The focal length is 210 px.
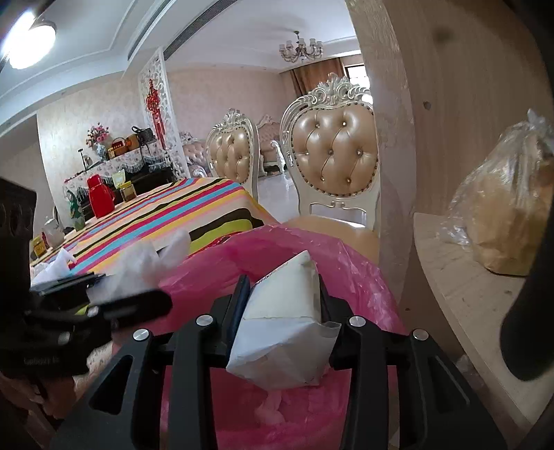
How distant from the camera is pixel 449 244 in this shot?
0.166 m

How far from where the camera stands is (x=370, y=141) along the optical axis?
691 mm

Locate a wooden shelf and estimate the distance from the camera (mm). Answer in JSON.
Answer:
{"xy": [460, 273], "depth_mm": 132}

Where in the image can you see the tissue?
(145,266)

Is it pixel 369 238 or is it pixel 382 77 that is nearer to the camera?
pixel 382 77

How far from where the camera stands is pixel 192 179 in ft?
3.186

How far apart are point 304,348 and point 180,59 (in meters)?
4.111

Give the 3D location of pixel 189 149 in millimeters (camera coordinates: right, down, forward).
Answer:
(-1480, -1323, 3152)

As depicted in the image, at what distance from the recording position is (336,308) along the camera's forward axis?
0.084 meters

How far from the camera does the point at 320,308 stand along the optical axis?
0.082 metres

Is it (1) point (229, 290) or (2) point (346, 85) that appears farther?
(2) point (346, 85)

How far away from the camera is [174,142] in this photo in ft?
7.855

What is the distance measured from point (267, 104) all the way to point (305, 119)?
443.2 cm

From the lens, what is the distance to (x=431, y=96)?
15.8 cm

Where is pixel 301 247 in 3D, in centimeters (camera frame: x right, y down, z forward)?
(2.4, 2.0, 23.5)

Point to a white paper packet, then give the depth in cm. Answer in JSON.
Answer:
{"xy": [280, 311], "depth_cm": 7.9}

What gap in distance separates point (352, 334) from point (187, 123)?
396.1 centimetres

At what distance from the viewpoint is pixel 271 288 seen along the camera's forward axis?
0.097m

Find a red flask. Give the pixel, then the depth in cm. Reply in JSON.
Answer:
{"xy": [100, 197], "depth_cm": 85.4}

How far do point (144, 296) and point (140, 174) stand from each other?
306.9cm

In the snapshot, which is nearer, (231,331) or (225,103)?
(231,331)
